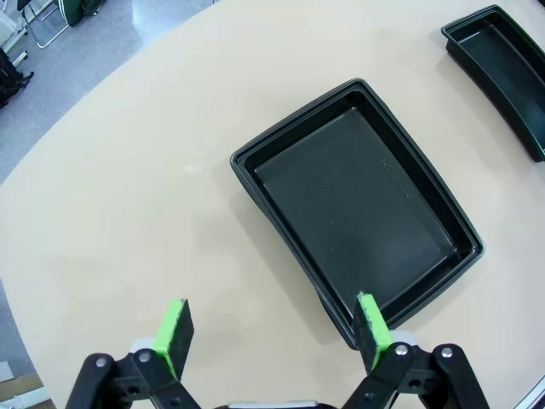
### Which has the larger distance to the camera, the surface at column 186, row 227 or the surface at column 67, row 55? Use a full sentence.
Of the surface at column 186, row 227 and the surface at column 67, row 55, the more remote from the camera is the surface at column 67, row 55.

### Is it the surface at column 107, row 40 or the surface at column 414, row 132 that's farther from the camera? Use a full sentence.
Depth comparison of the surface at column 107, row 40 and the surface at column 414, row 132: the farther is the surface at column 107, row 40.

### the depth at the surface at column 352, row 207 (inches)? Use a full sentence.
The surface at column 352, row 207 is at a depth of 10.2 inches.

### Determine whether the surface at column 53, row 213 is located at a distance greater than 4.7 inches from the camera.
yes

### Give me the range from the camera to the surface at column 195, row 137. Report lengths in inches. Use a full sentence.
The camera depth at the surface at column 195, row 137 is 11.4 inches.

